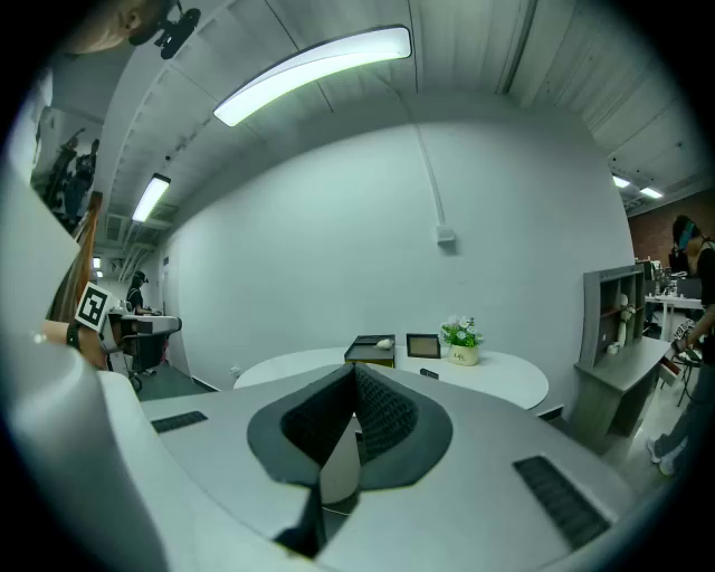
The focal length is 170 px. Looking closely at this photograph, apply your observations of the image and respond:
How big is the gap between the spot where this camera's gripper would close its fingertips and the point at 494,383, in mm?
591

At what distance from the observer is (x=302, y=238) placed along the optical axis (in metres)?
1.09

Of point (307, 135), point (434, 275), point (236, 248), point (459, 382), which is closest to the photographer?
point (459, 382)

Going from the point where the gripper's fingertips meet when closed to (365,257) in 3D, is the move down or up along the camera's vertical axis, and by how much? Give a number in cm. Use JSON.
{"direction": "up", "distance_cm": 20.3}

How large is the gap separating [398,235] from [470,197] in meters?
0.49

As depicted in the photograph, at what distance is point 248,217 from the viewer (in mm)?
1248

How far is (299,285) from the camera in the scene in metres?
1.09

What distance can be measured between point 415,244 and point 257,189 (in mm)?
1369

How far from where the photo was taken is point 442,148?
0.83 meters

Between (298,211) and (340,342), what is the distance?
36.50 inches

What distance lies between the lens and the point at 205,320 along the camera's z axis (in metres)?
1.46

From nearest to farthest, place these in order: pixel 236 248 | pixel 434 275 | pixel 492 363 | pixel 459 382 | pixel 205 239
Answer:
1. pixel 459 382
2. pixel 492 363
3. pixel 434 275
4. pixel 236 248
5. pixel 205 239

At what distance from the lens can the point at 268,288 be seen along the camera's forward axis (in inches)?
46.17

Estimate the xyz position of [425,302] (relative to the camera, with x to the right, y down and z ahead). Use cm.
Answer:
(36.7, 10.2, 87.8)

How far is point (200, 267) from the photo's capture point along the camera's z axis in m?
1.49

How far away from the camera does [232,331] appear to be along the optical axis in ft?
4.30

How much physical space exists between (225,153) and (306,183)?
1.24m

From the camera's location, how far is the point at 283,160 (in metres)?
1.16

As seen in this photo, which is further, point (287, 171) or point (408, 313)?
point (287, 171)

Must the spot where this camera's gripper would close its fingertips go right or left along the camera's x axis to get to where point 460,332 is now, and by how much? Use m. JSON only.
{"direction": "right", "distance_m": 0.405}

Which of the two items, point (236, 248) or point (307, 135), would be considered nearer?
point (307, 135)

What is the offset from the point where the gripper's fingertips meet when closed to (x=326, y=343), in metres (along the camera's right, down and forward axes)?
(-0.190, 0.333, 0.931)

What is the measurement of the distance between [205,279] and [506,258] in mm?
2562

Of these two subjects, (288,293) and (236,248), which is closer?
(288,293)

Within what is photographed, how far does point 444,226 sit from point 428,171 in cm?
37.4

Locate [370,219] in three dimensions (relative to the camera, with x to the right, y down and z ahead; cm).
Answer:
(7.6, -37.8, 96.0)

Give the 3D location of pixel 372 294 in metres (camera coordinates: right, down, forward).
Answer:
(0.086, 0.063, 0.958)
